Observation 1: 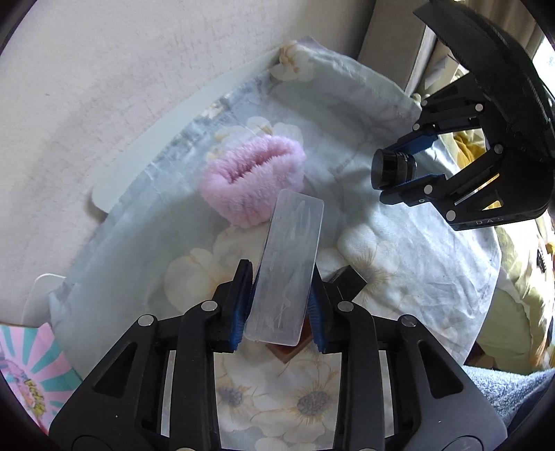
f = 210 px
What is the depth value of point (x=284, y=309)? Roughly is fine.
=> ~9 cm
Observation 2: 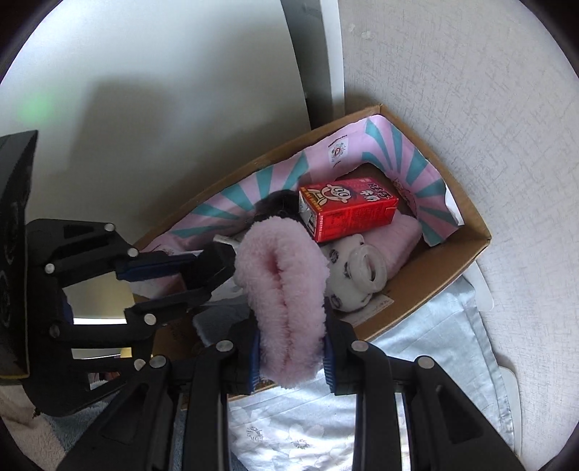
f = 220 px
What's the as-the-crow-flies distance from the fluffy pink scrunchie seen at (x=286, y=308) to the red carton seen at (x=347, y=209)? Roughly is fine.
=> ~11 cm
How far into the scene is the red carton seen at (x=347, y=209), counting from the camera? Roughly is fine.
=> ~18 cm
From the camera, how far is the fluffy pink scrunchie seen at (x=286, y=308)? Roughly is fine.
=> ~9 cm
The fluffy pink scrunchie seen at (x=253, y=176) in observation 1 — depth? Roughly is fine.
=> ~16 cm
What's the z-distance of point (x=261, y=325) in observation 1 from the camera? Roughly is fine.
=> ~9 cm
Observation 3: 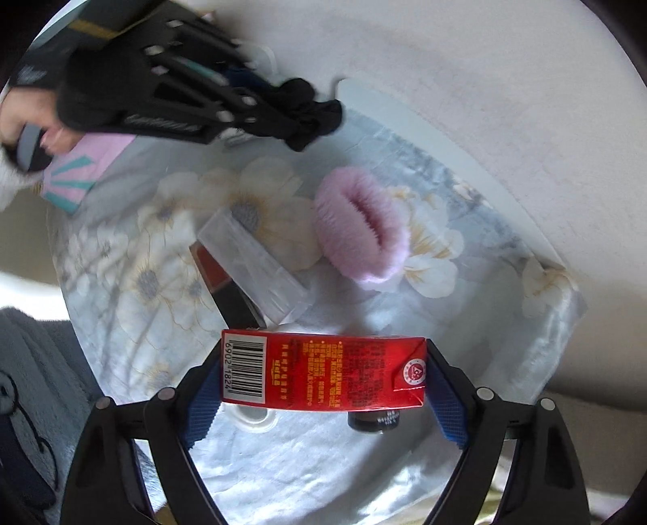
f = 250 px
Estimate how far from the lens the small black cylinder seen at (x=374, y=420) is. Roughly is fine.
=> ~12 cm
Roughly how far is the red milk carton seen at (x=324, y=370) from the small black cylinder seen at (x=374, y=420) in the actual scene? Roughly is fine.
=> ~6 cm
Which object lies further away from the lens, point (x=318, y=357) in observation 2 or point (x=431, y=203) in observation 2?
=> point (x=431, y=203) in observation 2
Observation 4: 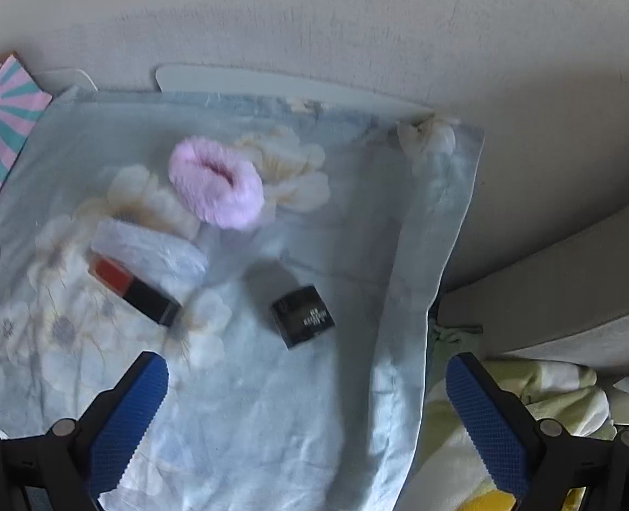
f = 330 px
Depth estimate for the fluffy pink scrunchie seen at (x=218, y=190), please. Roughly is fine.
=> ~20 cm
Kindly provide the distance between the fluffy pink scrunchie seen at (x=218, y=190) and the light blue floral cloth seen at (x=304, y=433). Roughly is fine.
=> ~16 cm
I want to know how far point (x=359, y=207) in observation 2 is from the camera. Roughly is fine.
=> ~18 cm
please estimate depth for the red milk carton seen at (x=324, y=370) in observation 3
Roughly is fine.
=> ~9 cm
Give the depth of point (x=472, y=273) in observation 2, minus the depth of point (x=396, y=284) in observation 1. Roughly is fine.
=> 6 cm
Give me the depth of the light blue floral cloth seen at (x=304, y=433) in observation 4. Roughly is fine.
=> ~19 cm
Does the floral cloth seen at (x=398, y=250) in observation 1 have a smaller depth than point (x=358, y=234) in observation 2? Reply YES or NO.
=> YES
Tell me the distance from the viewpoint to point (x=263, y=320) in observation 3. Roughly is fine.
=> ~15 cm
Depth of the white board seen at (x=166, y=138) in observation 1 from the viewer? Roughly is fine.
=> ~18 cm
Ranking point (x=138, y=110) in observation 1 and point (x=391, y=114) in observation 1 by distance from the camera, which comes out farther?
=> point (x=391, y=114) in observation 1
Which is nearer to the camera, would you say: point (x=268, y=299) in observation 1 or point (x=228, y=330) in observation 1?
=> point (x=228, y=330) in observation 1
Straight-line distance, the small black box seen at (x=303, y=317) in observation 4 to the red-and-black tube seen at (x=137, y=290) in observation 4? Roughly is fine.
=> ~11 cm
